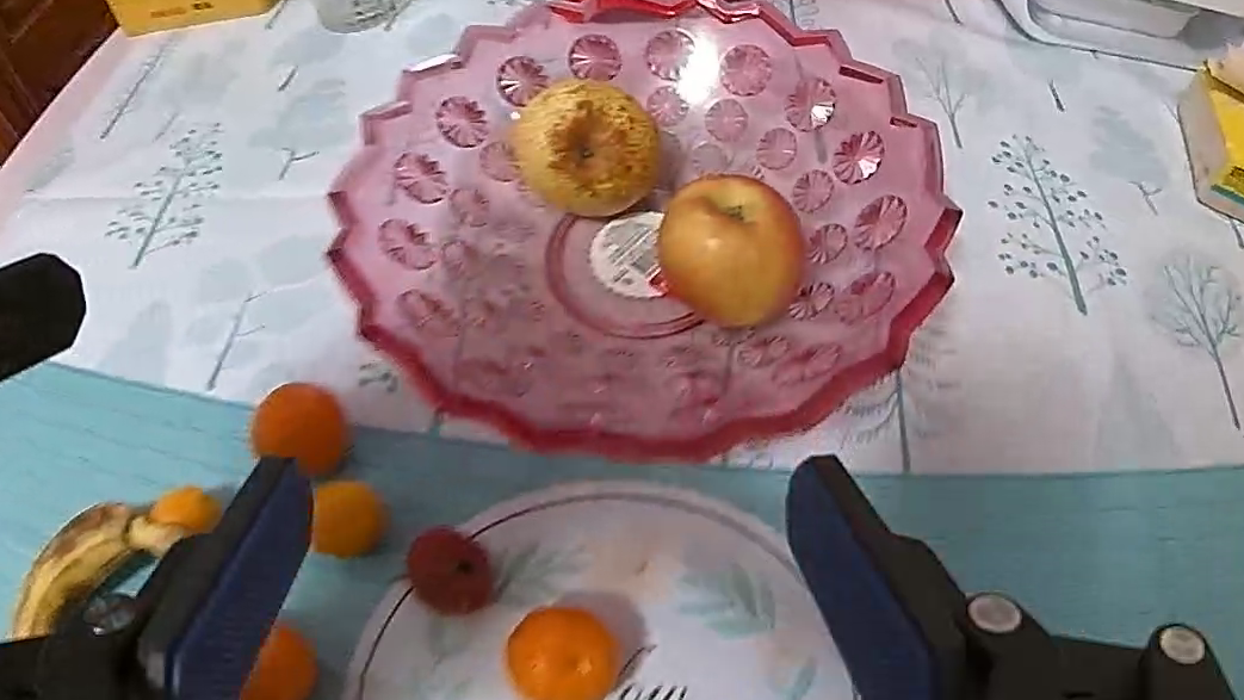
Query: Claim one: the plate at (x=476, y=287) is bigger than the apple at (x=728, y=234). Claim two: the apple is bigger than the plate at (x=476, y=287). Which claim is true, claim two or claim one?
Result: Claim one.
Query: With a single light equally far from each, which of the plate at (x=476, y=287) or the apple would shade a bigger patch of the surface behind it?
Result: The plate.
